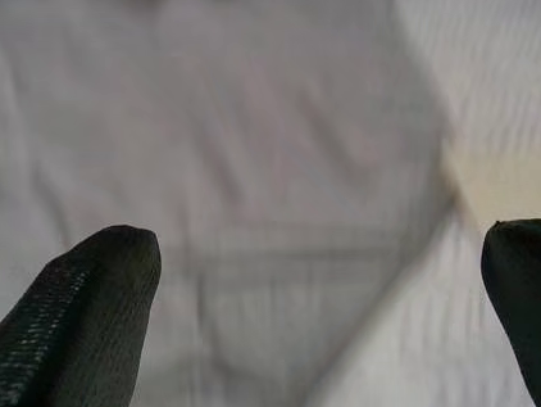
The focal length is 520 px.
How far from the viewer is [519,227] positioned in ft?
0.308

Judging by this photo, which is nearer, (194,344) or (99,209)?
(194,344)

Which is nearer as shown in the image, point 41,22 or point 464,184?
point 464,184

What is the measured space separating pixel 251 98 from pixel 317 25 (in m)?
0.207

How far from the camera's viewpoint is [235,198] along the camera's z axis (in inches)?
20.00

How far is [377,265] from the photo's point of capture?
1.381ft

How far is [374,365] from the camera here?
38.8 centimetres

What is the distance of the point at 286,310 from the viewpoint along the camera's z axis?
1.258 ft

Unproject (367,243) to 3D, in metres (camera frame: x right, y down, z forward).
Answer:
(0.081, 0.034, 0.433)

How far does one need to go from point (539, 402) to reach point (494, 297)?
0.075 feet

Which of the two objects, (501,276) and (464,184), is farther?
(464,184)

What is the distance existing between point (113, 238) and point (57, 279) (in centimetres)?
1.6

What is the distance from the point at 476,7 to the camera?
814 millimetres

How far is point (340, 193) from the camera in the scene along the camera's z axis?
483 millimetres

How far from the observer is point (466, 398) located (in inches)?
14.29

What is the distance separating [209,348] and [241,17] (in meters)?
0.610

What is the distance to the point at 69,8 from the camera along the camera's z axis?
87.5cm

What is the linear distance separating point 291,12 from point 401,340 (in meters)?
0.582

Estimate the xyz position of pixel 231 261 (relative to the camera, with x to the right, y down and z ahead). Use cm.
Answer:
(-3.1, 4.5, 40.8)

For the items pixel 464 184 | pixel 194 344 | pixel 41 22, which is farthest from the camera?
pixel 41 22

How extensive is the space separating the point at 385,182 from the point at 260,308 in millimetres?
182

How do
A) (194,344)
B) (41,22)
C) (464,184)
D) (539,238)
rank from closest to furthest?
1. (539,238)
2. (194,344)
3. (464,184)
4. (41,22)

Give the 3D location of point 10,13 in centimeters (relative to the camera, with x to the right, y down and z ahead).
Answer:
(-43.6, -31.9, 87.2)
